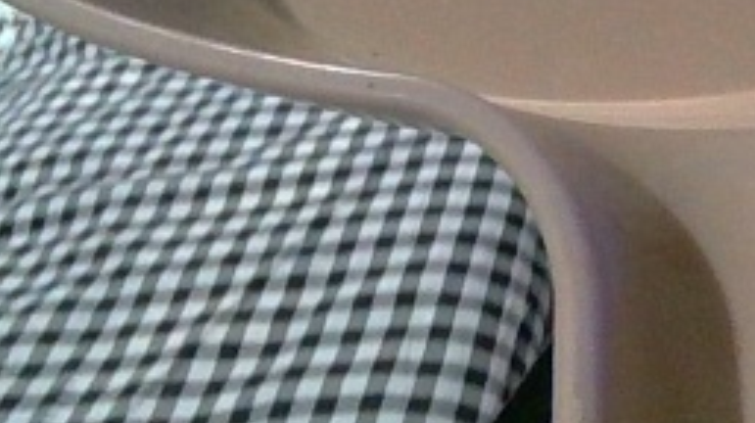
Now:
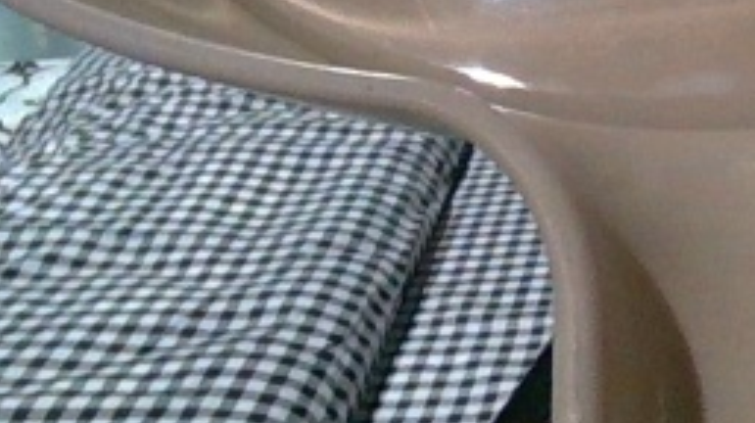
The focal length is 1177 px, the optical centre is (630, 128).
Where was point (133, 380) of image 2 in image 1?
[345, 138]
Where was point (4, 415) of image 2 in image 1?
[219, 192]
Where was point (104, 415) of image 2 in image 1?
[323, 179]
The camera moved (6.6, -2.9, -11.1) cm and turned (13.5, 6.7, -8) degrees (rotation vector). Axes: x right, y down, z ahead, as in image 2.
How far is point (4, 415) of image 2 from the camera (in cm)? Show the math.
Same point in image 1: (219, 192)
Lens distortion: small
Without the rotation = (219, 192) rotated by (-13.5, -6.7, 8) degrees = (12, 415)
Parallax in x = 12 - 4 = 8 px, too small to triangulate
Estimated depth ≈ 72.6 cm
